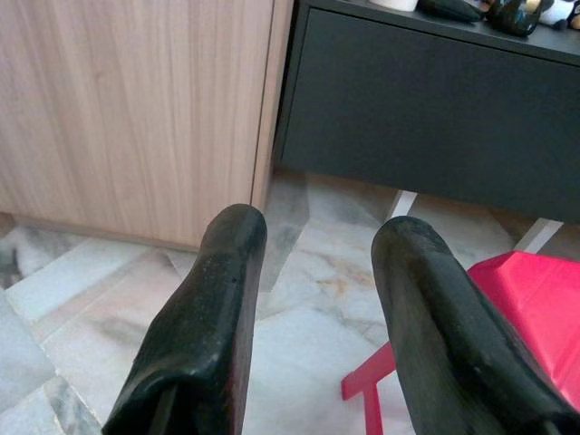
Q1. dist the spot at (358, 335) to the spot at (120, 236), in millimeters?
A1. 579 millimeters

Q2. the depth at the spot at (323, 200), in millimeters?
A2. 1141 millimeters

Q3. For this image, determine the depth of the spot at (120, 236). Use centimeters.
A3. 83 centimeters

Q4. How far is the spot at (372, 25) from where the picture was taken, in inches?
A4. 25 inches

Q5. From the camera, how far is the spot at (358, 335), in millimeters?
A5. 806 millimeters

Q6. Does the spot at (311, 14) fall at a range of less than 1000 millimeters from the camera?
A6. yes

